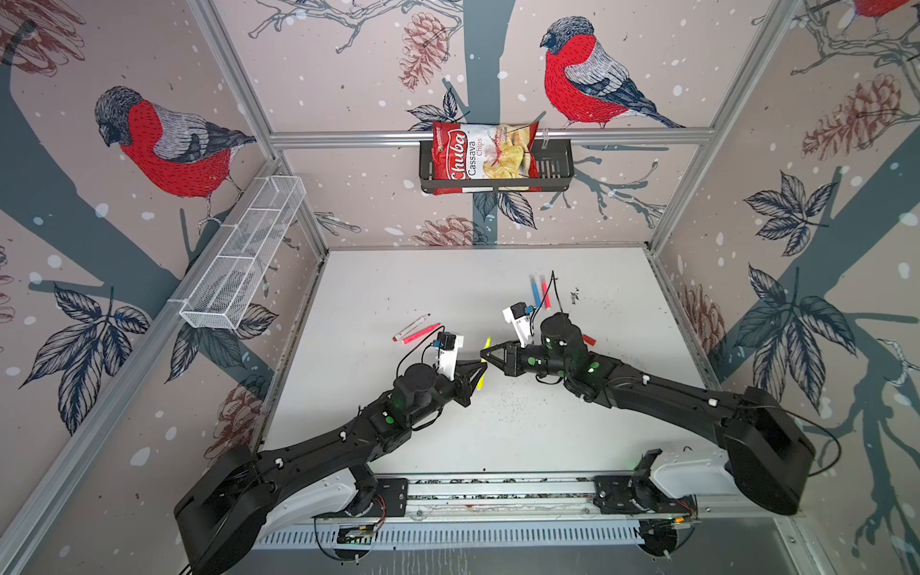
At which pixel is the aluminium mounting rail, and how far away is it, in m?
(433, 499), 0.757 m
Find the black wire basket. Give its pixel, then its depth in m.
(555, 159), 0.961 m
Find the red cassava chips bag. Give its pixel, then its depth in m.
(463, 150), 0.891 m
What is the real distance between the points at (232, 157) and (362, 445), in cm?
74.4
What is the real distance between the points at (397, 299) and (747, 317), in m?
0.93
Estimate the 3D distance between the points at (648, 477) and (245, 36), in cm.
123.6
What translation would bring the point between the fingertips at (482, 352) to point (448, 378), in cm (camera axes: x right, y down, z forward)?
-7.2, 3.5, -7.9
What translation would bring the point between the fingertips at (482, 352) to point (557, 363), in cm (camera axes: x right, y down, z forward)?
13.5, -0.9, -13.4
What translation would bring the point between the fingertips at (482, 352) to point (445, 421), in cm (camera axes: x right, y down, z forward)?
-8.9, 18.7, 8.1
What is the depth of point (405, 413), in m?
0.61
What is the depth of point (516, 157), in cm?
89.2
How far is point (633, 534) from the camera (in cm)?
70.9
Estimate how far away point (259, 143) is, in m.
0.93
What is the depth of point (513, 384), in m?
0.91
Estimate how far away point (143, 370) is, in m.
0.56
